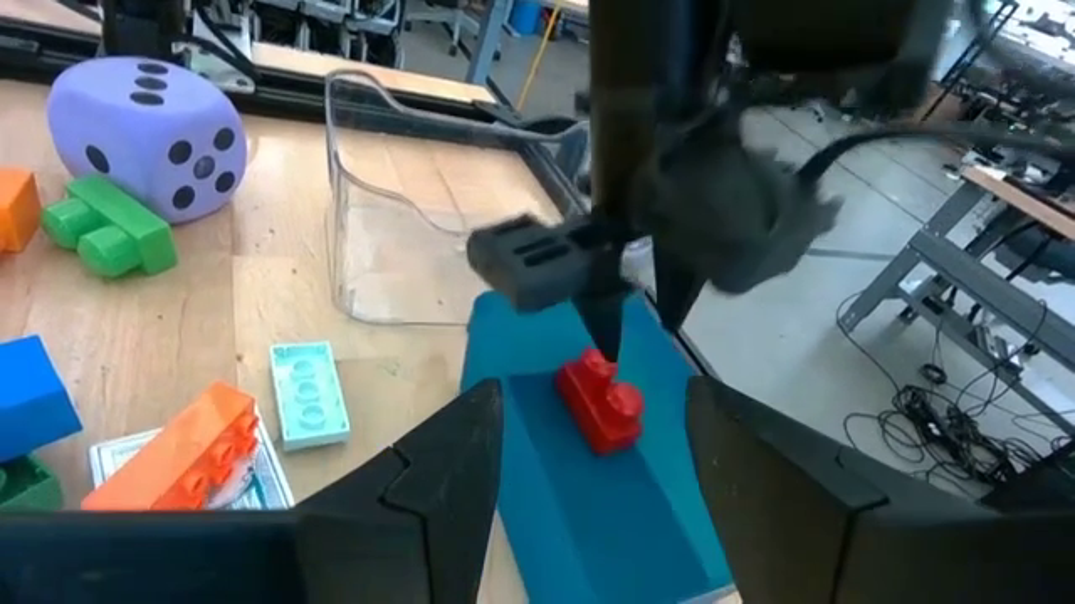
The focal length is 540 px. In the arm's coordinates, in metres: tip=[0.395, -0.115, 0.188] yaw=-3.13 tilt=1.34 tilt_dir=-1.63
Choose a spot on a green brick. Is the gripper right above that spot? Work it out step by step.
Green brick: pixel (31, 494)
Going straight down, the gripper lands: below the picture
Error right in the picture ≈ -0.163 m
Error up in the picture ≈ 0.046 m
Picture right, in the arm's axes = (cos(yaw), sin(yaw)) = (cos(-3.13), sin(-3.13)) = (-1.000, -0.012)
Picture up, in the arm's axes = (-sin(yaw), cos(yaw)) = (0.012, -1.000)
Move = error right × picture right + error up × picture up = -0.163 × (-1.000, -0.012) + 0.046 × (0.012, -1.000) = (0.164, -0.044) m
Goal = tip + move = (0.395, -0.115) + (0.164, -0.044) = (0.559, -0.159) m
Distance to move = √(0.164² + (-0.044)²) = 0.170 m
Lined up (within 0.02 m)? 0.170 ≥ 0.02, so no
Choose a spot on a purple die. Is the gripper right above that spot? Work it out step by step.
Purple die: pixel (143, 123)
Going straight down, the gripper lands: below the picture
Error right in the picture ≈ -0.228 m
Error up in the picture ≈ 0.238 m
Picture right, in the arm's axes = (cos(yaw), sin(yaw)) = (cos(-3.13), sin(-3.13)) = (-1.000, -0.012)
Picture up, in the arm's axes = (-sin(yaw), cos(yaw)) = (0.012, -1.000)
Move = error right × picture right + error up × picture up = -0.228 × (-1.000, -0.012) + 0.238 × (0.012, -1.000) = (0.231, -0.235) m
Goal = tip + move = (0.395, -0.115) + (0.231, -0.235) = (0.626, -0.350) m
Distance to move = √(0.231² + (-0.235)²) = 0.330 m
Lined up (within 0.02 m)? 0.330 ≥ 0.02, so no
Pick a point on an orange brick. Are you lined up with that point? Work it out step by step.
Orange brick: pixel (20, 202)
Going straight down, the gripper lands: below the picture
Error right in the picture ≈ -0.274 m
Error up in the picture ≈ 0.199 m
Picture right, in the arm's axes = (cos(yaw), sin(yaw)) = (cos(-3.13), sin(-3.13)) = (-1.000, -0.012)
Picture up, in the arm's axes = (-sin(yaw), cos(yaw)) = (0.012, -1.000)
Move = error right × picture right + error up × picture up = -0.274 × (-1.000, -0.012) + 0.199 × (0.012, -1.000) = (0.276, -0.196) m
Goal = tip + move = (0.395, -0.115) + (0.276, -0.196) = (0.671, -0.311) m
Distance to move = √(0.276² + (-0.196)²) = 0.339 m
Lined up (within 0.02 m)? 0.339 ≥ 0.02, so no
